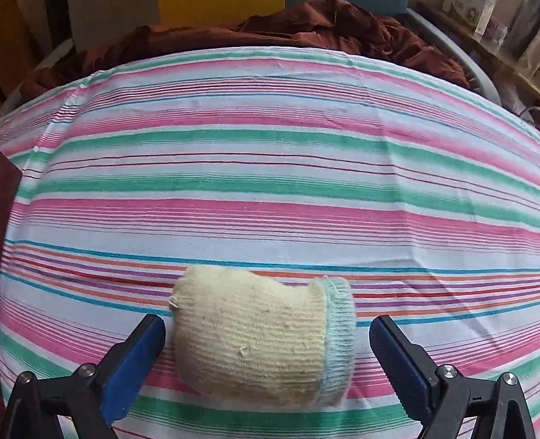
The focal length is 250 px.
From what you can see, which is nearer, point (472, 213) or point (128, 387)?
point (128, 387)

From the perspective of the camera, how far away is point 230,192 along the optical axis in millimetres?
154

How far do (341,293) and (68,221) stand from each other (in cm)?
18.4

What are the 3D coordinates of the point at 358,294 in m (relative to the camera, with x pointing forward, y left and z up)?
(0.126, -0.048, -0.039)

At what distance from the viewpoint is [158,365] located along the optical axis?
0.104 meters

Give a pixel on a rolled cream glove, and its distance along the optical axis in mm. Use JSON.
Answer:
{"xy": [263, 338], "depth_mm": 86}

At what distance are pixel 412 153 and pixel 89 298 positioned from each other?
0.817 feet

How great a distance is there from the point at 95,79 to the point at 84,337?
1.048 ft

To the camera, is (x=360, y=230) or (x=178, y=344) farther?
(x=360, y=230)

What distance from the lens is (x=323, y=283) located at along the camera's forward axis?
0.106 meters

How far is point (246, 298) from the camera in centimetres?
9.5

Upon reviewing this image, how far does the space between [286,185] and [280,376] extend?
0.110 meters

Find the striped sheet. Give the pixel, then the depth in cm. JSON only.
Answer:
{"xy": [268, 169], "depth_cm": 16.2}

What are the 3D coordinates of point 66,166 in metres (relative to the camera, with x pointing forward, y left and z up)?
(0.167, 0.177, 0.052)

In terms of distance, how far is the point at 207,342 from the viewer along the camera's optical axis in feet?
0.280

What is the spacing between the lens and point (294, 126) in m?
0.182

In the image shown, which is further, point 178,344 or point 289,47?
point 289,47

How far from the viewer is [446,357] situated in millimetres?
106

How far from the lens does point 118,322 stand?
113 millimetres
